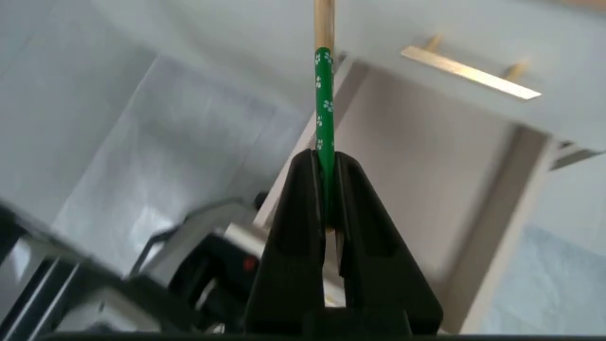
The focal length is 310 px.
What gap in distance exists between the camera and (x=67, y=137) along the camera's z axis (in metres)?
1.062

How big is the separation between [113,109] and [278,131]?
63.6cm

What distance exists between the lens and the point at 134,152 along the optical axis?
116.4cm

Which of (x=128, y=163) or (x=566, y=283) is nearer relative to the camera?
(x=566, y=283)

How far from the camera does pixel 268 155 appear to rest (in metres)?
1.048

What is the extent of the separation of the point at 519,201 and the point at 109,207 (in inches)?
50.03

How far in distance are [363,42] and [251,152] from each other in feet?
2.352

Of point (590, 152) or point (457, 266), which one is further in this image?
point (457, 266)

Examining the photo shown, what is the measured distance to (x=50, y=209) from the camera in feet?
3.764

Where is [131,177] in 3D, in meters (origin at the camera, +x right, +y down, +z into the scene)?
(-0.643, 0.028, 1.151)

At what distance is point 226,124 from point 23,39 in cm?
58.7

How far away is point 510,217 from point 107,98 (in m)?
1.245

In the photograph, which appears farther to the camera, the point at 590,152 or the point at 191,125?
the point at 191,125

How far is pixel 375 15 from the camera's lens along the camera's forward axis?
34.2 cm

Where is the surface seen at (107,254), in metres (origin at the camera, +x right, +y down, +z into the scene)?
(-0.732, 0.314, 1.151)

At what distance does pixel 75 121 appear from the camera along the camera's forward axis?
3.456ft

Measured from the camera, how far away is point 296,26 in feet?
1.462

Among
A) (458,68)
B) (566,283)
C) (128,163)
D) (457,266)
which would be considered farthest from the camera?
(128,163)

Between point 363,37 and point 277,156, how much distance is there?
0.680 metres

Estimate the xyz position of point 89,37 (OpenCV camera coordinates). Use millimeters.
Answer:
(-668, -413, 958)

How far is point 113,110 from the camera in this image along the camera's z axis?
114.8cm

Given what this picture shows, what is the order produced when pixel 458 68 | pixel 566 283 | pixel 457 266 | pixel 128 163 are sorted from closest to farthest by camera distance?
1. pixel 458 68
2. pixel 457 266
3. pixel 566 283
4. pixel 128 163

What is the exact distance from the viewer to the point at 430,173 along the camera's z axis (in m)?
0.596
